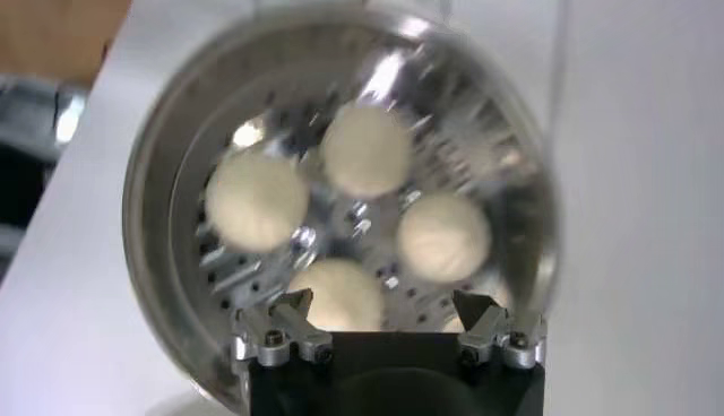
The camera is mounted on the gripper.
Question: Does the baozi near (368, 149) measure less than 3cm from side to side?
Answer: no

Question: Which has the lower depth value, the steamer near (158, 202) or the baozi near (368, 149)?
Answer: The steamer is the nearer one.

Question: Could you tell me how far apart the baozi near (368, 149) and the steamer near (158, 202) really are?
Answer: I get 6.1in.

